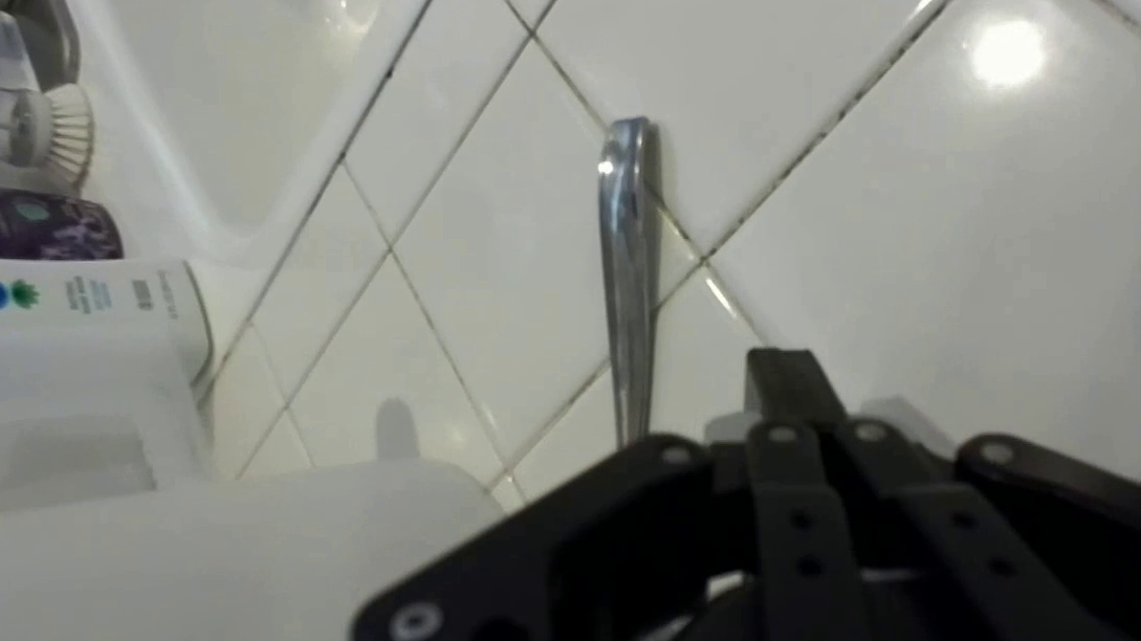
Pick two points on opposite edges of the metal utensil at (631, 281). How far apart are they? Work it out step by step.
Real size ≈ 1.6 cm
Opposite edges: (605, 282), (656, 281)
Size in the image = √((656 - 605)² + (282 - 281)²) = 51 px
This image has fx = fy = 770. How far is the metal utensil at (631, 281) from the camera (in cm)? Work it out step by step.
Depth = focal length × real size / size in the image = 770 × 1.6 / 51 = 24.2 cm
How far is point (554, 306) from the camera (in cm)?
26.4
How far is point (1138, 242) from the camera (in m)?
0.162
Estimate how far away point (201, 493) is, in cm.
23.4
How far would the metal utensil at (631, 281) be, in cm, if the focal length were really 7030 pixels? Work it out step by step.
Depth = focal length × real size / size in the image = 7030 × 1.6 / 51 = 220.5 cm
